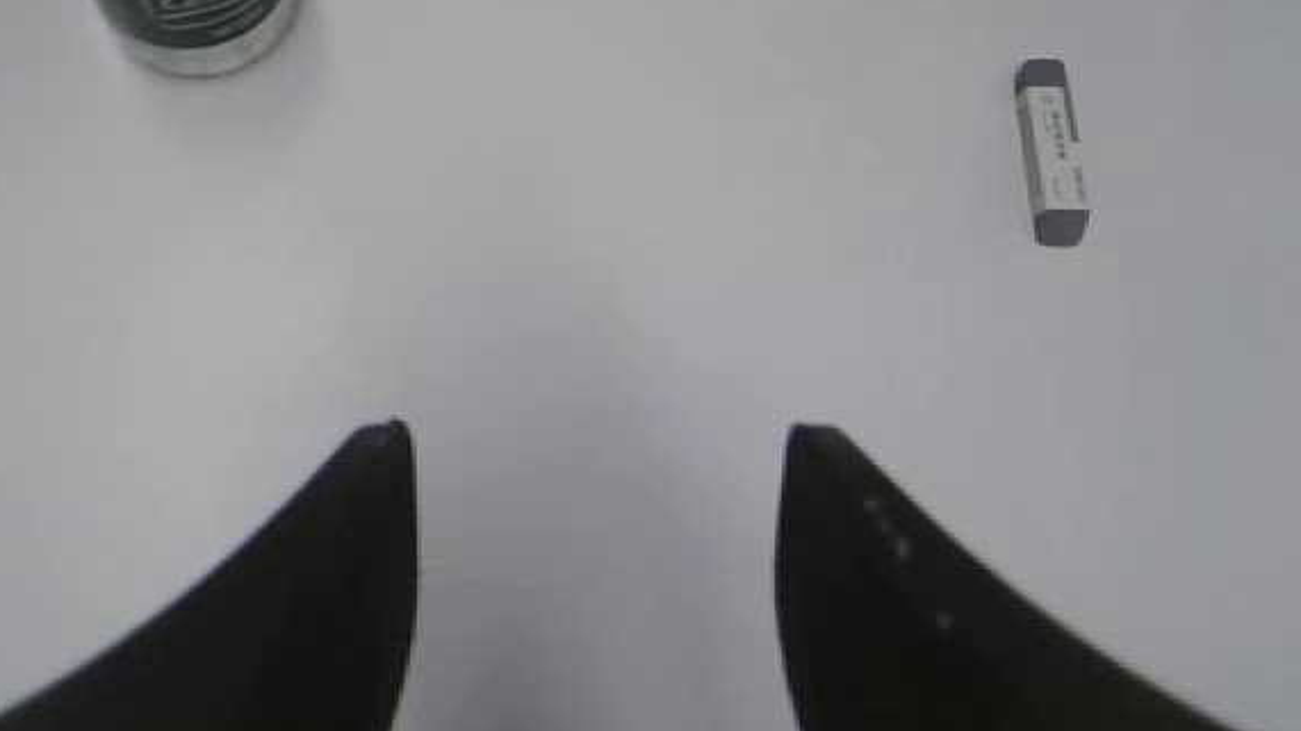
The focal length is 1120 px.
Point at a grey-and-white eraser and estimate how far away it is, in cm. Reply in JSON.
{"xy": [1044, 96], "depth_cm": 38.7}
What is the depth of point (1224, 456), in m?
0.364
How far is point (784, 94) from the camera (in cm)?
38.5
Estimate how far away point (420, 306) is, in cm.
34.5
